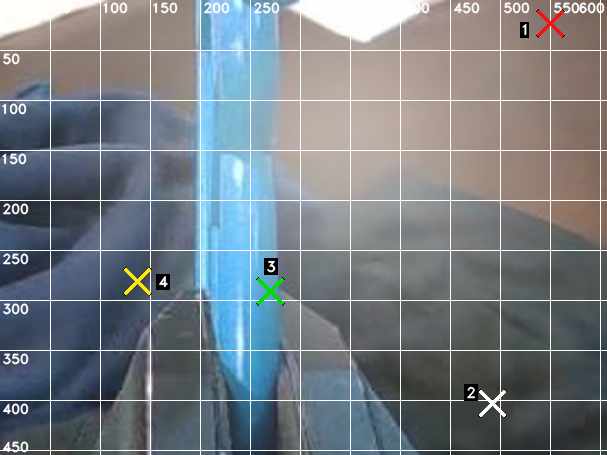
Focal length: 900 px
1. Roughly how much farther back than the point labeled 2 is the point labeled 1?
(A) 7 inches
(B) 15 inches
A
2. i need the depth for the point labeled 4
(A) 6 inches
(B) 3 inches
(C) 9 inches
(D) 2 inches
C
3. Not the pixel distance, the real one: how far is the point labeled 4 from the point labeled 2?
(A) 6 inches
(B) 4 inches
B
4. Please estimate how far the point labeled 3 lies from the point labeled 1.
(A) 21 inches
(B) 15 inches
B
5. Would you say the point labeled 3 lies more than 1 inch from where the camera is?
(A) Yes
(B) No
A
